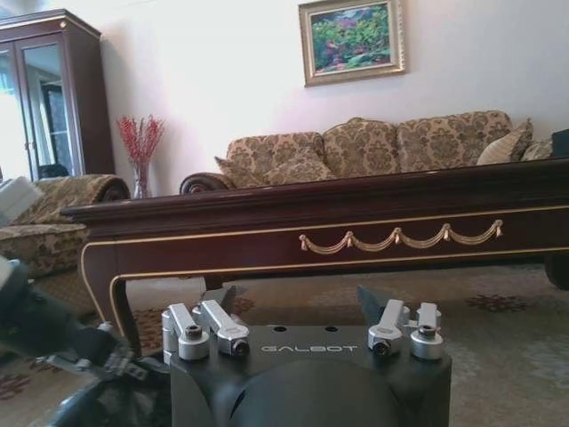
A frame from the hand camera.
[request] Between the surface at (x=425, y=83) and the surface at (x=42, y=215), what's closest to the camera?
[reply] The surface at (x=42, y=215)
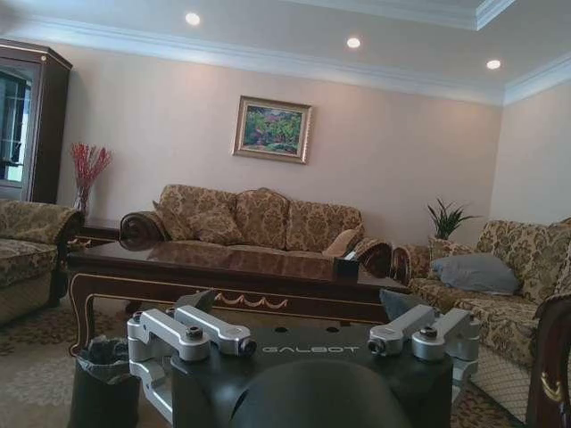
[request] Between the surface at (x=435, y=242) and the surface at (x=278, y=217), what's closest to the camera?
[reply] The surface at (x=435, y=242)
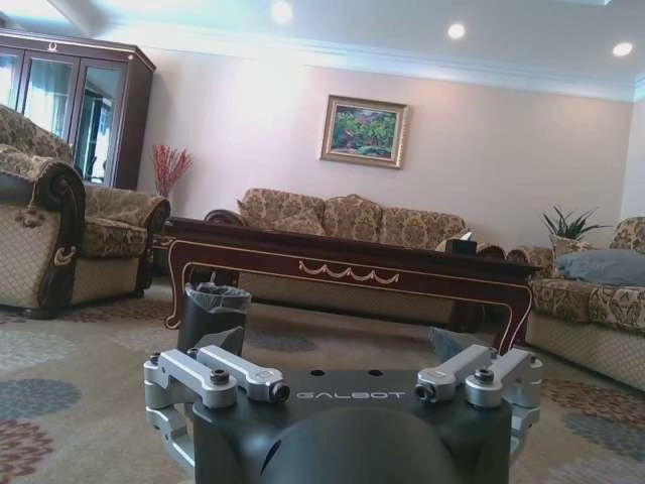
[request] Between the surface at (x=450, y=270) and the surface at (x=623, y=31), what's closest to the camera?
[reply] The surface at (x=450, y=270)
